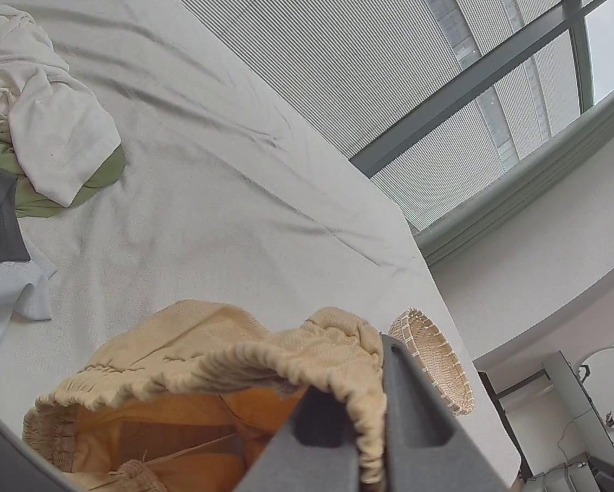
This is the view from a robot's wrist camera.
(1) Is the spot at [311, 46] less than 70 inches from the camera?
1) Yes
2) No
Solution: 1)
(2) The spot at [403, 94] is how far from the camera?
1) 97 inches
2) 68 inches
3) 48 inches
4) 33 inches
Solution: 3)
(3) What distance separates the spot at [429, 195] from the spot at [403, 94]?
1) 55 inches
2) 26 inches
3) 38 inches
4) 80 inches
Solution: 2)
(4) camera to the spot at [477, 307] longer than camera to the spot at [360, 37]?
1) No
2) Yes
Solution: 2)
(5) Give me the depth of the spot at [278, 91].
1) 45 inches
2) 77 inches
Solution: 1)
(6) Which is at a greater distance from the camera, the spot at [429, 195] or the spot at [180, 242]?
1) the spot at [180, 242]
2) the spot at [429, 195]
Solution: 2)
